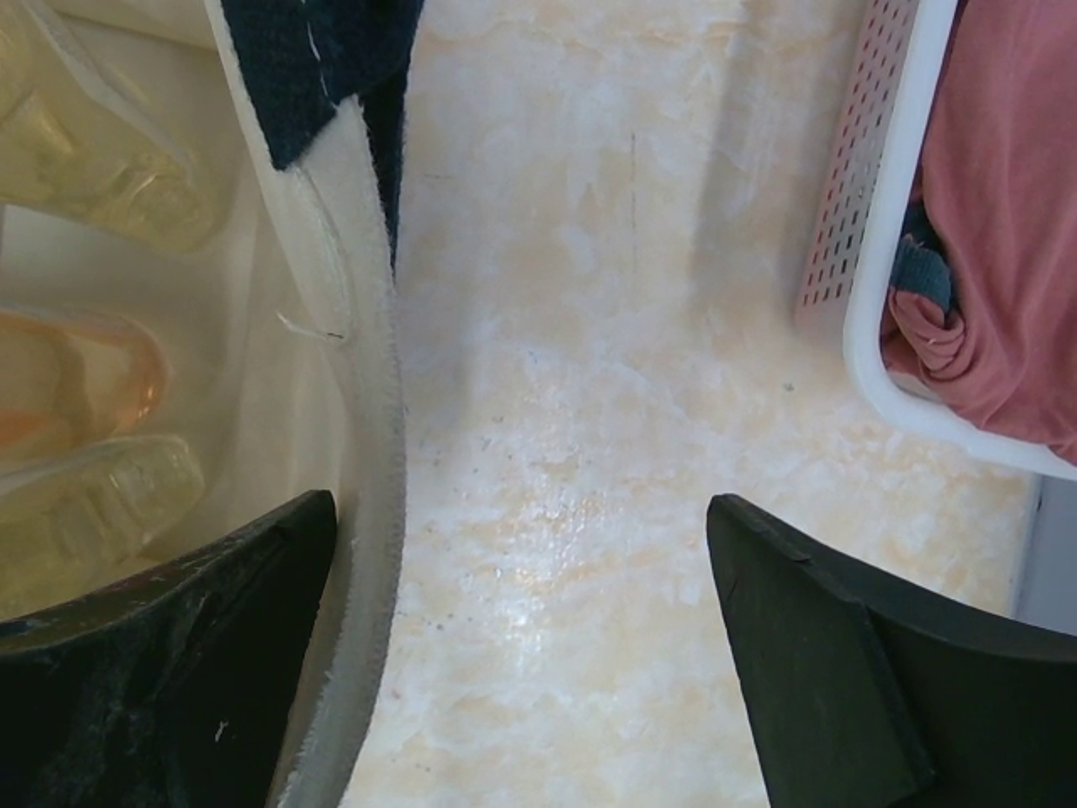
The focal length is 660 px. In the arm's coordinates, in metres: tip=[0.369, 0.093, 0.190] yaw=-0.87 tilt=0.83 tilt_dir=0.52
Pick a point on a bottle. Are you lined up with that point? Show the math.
Bottle: at (79, 514)
Where the gripper would land if it went straight down: (456, 429)
Offset right in the image: about -0.126 m
Offset up in the image: about -0.018 m
Image right, in the arm's axes = (cos(yaw), sin(yaw)) = (cos(-0.87), sin(-0.87)) = (0.645, -0.764)
Image up, in the arm's axes = (-sin(yaw), cos(yaw)) = (0.764, 0.645)
Move = offset right * image right + offset up * image up = -0.126 * (0.645, -0.764) + (-0.018) * (0.764, 0.645) = (-0.095, 0.085) m
Goal = tip + move = (0.369, 0.093) + (-0.095, 0.085) = (0.274, 0.178) m
Distance to move = sqrt((-0.095)^2 + 0.085^2) = 0.127 m
Lined up (within 0.02 m)? 0.127 >= 0.02, so no
